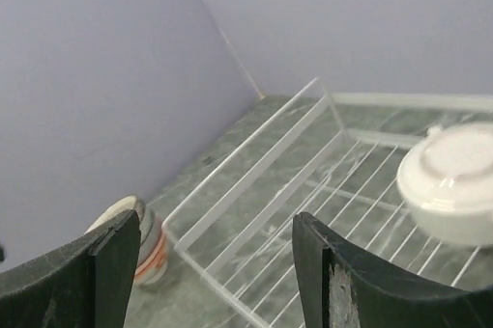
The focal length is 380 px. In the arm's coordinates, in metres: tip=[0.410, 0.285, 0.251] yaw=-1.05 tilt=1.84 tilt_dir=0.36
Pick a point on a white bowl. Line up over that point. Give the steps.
White bowl: at (465, 179)
Where the gripper would land: below the image
Offset right in the image ≈ 0.123 m
Offset up in the image ≈ 0.121 m
Image right, in the arm's axes = (cos(yaw), sin(yaw)) = (cos(-1.05), sin(-1.05)) = (0.498, -0.867)
Image up, in the arm's axes = (-sin(yaw), cos(yaw)) = (0.867, 0.498)
Move = offset right · image right + offset up · image up = 0.123 · (0.498, -0.867) + 0.121 · (0.867, 0.498) = (0.166, -0.046) m
Target = tip + move = (0.410, 0.285) + (0.166, -0.046) = (0.576, 0.239) m
Distance to move = √(0.166² + (-0.046)²) = 0.172 m
Lined up before the move (within 0.02 m)? 0.172 ≥ 0.02, so no
